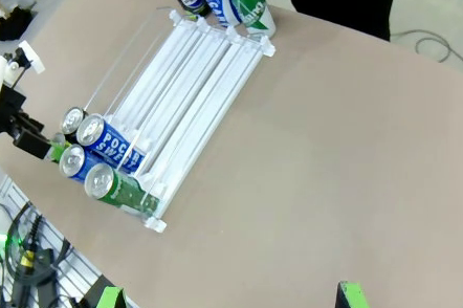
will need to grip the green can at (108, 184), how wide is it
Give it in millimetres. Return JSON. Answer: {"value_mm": 48}
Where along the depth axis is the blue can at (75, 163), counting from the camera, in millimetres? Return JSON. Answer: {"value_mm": 539}
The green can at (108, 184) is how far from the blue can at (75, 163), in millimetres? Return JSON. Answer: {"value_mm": 77}
